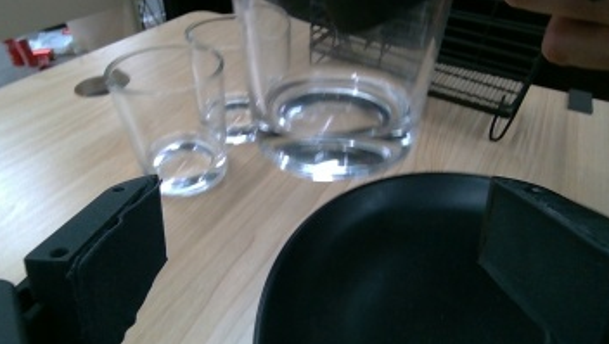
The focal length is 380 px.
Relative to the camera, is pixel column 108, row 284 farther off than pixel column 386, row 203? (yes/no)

No.

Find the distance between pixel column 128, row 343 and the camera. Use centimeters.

18.2 cm.

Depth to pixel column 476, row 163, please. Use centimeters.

30.9 cm.

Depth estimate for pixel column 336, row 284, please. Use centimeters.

18.9 cm.

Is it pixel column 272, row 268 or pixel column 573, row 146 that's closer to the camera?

Pixel column 272, row 268.

